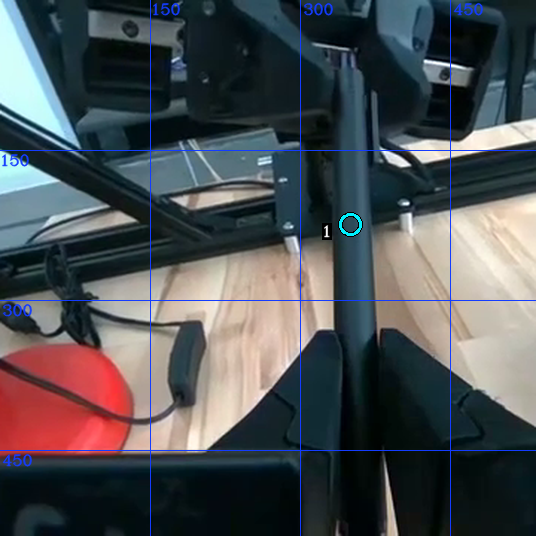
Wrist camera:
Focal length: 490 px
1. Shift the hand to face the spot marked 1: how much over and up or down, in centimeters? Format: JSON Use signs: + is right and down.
{"right_cm": -0.2, "down_cm": -2.6}
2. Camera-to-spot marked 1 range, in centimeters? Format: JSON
{"value_cm": 11.2}
